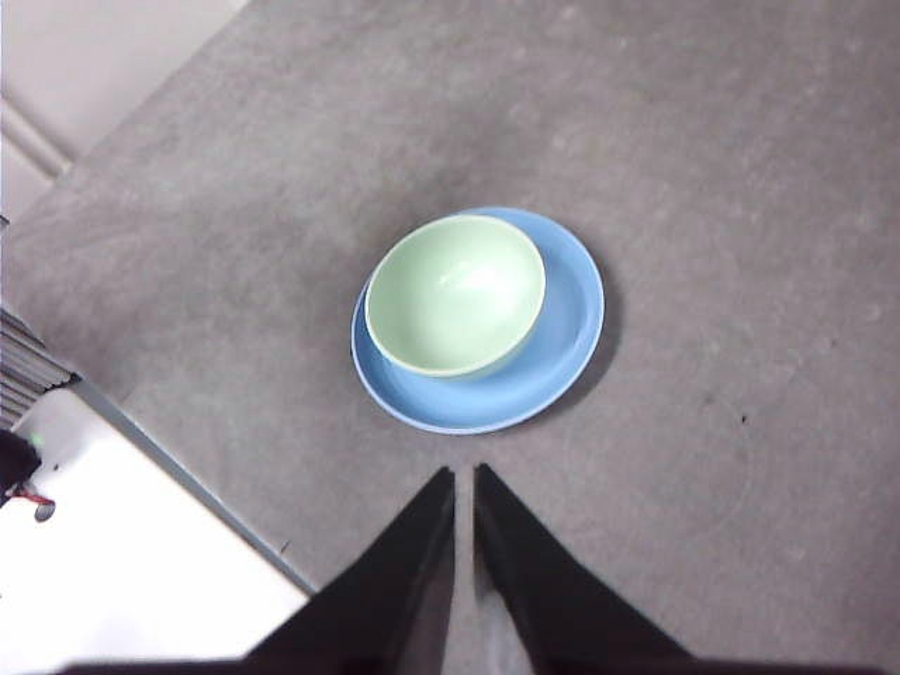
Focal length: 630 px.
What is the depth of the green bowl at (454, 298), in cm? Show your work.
True span ≈ 13.3 cm
Opposite edges: (366, 296), (543, 296)
Span in pixels = 543 - 366 = 177 px
Distance from the camera = focal length · true span / span in pixels = 630 · 13.3 / 177 = 47.3 cm
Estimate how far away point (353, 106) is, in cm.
68.5
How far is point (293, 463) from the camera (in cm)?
49.2
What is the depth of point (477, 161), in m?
0.602
